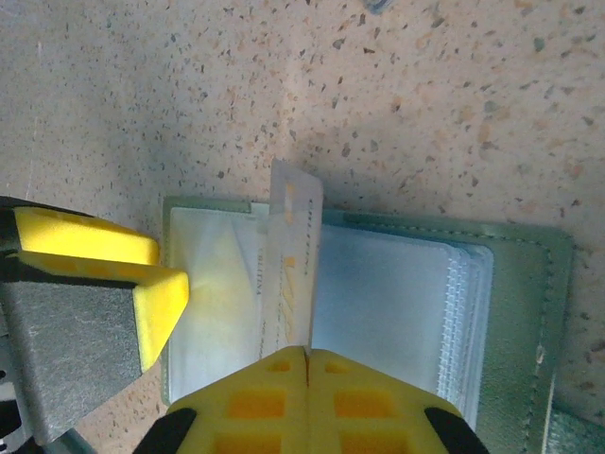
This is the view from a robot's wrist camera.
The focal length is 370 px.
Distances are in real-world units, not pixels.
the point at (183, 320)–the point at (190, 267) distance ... 3 cm
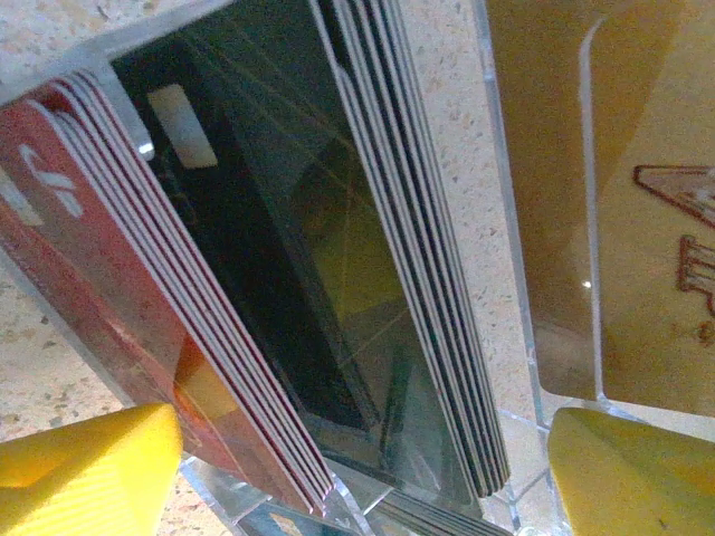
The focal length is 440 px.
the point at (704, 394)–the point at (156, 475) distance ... 10 cm
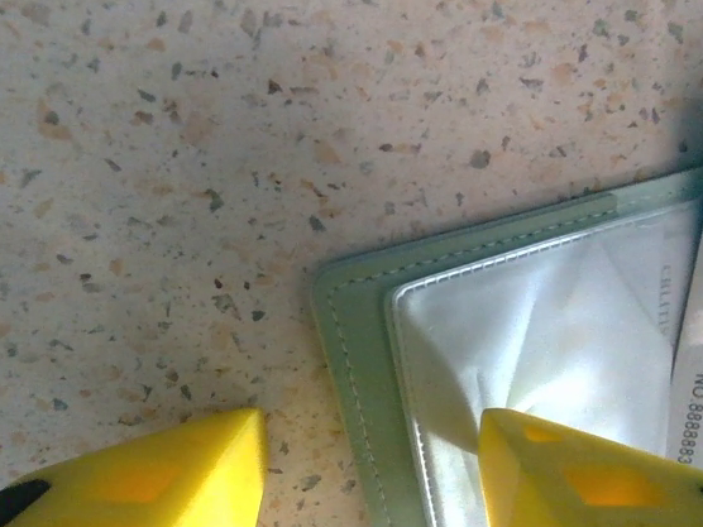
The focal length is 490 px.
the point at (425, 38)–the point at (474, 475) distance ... 8 cm
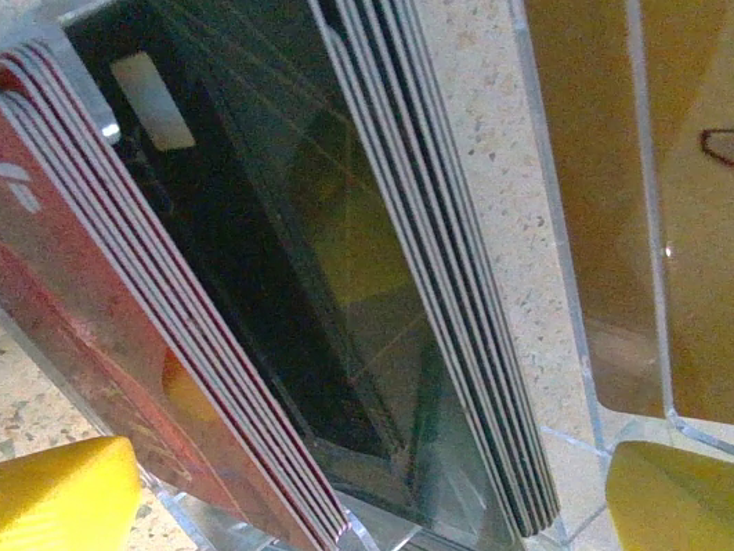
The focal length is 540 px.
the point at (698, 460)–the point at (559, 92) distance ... 6 cm
